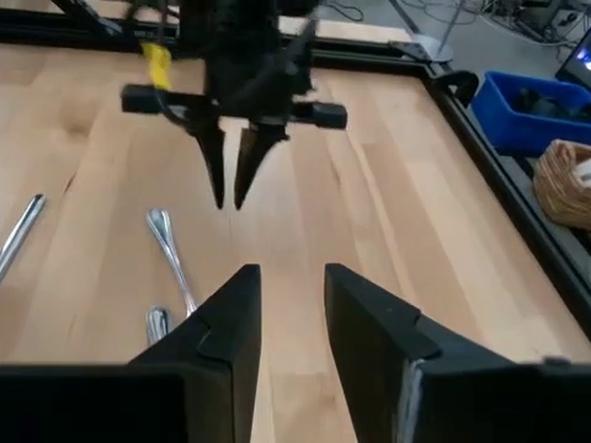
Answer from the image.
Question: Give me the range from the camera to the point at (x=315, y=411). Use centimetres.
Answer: 28.8 centimetres

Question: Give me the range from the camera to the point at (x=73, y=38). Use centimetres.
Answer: 55.9 centimetres

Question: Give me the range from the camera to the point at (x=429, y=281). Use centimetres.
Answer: 39.1 centimetres

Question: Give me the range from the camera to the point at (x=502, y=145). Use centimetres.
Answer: 215.4 centimetres

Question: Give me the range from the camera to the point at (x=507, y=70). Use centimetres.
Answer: 288.2 centimetres

